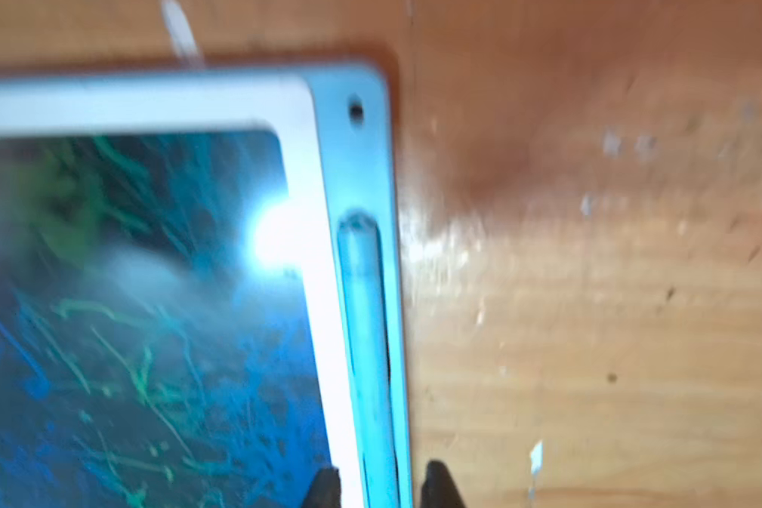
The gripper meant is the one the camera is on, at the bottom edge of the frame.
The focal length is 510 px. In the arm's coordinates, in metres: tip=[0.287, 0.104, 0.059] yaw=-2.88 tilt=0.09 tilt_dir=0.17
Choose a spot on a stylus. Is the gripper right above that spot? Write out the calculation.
Stylus: pixel (360, 250)
Spot straight below the gripper: (404, 335)
Error right in the picture ≈ -0.011 m
Error up in the picture ≈ 0.025 m
Picture right, in the arm's axes = (cos(yaw), sin(yaw)) = (cos(-2.88), sin(-2.88)) = (-0.966, -0.259)
Picture up, in the arm's axes = (-sin(yaw), cos(yaw)) = (0.259, -0.966)
Move = error right * picture right + error up * picture up = -0.011 * (-0.966, -0.259) + 0.025 * (0.259, -0.966) = (0.017, -0.021) m
Target = tip + move = (0.287, 0.104) + (0.017, -0.021) = (0.304, 0.083) m
Length of the move = sqrt(0.017^2 + (-0.021)^2) = 0.027 m
Lined up (within 0.02 m)? 0.027 >= 0.02, so no
